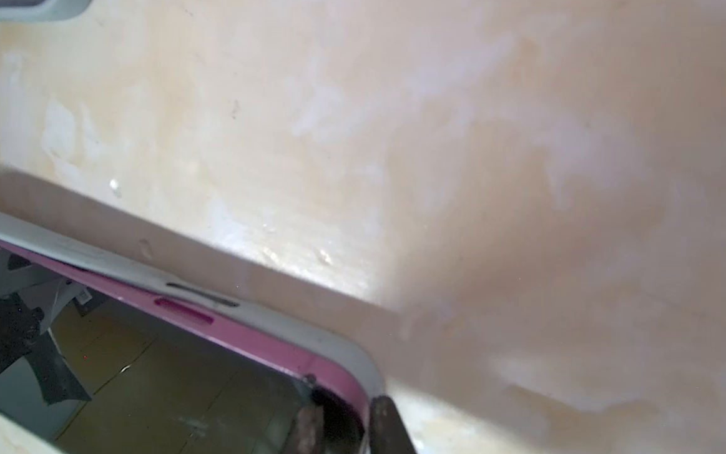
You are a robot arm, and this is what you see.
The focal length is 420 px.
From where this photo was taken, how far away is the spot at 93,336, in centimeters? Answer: 12.1cm
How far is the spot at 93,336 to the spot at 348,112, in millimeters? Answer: 96mm
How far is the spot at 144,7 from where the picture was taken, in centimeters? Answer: 10.4cm
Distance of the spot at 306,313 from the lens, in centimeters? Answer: 11.4cm
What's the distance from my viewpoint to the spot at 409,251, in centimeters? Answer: 10.1cm
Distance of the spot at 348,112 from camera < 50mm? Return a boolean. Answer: false
